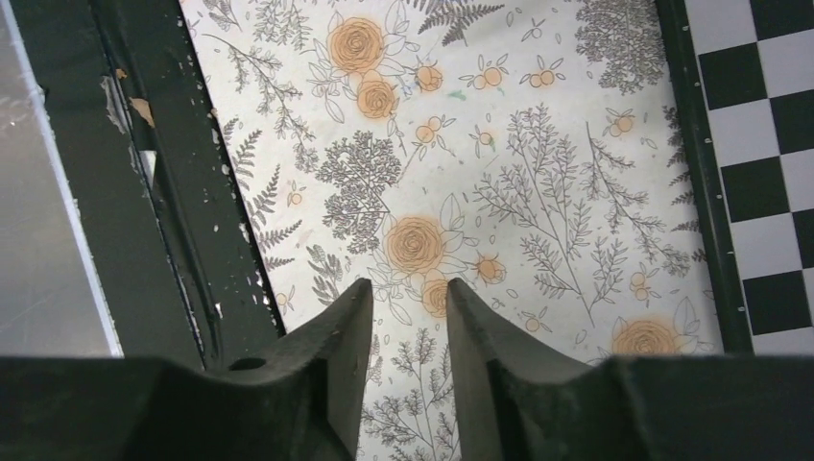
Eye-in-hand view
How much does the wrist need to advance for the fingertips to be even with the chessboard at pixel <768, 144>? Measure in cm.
12.3 centimeters
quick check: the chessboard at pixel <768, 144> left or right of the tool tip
right
